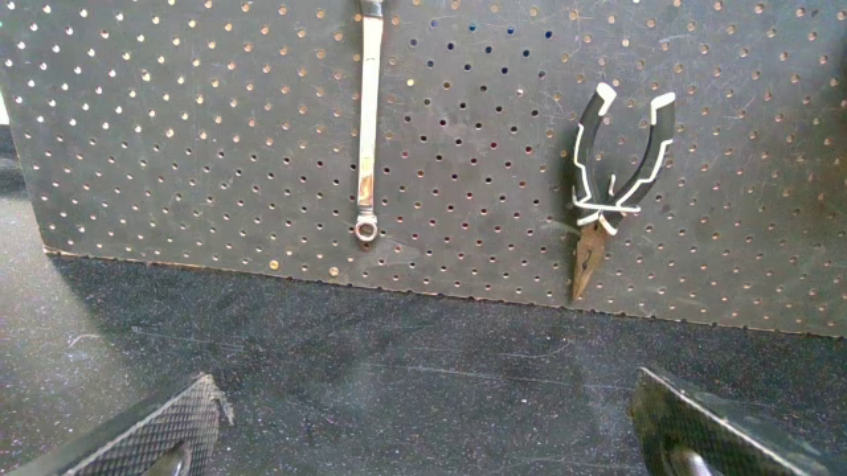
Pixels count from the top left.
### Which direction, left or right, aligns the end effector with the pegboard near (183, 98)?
Left.

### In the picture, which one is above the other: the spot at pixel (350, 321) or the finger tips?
The spot at pixel (350, 321) appears above the finger tips in the picture.

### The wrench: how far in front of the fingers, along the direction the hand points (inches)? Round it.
About 9 inches.

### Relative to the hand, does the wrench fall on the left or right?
Left.

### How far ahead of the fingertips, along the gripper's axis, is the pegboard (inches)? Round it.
About 10 inches.

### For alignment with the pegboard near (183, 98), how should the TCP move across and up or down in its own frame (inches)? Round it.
7 inches to the left, 1 inch up.

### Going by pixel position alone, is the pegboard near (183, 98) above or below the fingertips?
In the shot, the pegboard near (183, 98) is above the fingertips.

